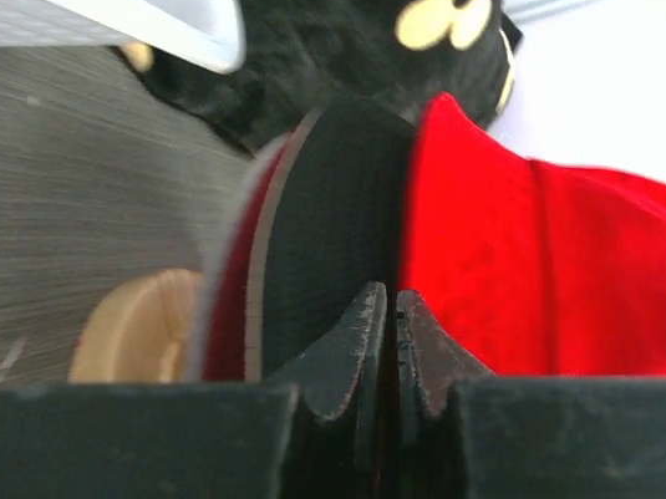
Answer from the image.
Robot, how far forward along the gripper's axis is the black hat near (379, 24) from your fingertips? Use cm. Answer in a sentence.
Measured along the approach axis, the fingertips are short of the black hat near (379, 24) by 26.8 centimetres.
